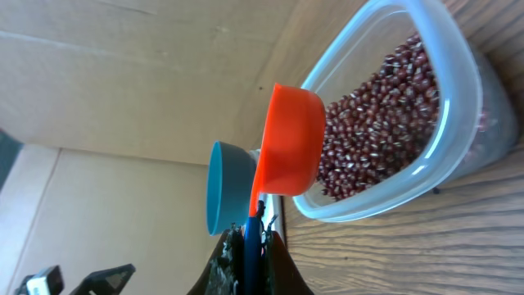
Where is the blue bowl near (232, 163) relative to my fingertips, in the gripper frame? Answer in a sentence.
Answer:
The gripper should go 0.046 m left, 0.128 m down and 0.299 m forward.
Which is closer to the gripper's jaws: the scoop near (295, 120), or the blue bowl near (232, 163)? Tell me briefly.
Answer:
The scoop.
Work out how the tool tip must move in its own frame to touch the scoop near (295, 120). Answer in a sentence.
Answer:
In the gripper's own frame, the offset from the fingertips to the scoop near (295, 120) is 0.017 m right, 0.030 m up and 0.049 m forward.
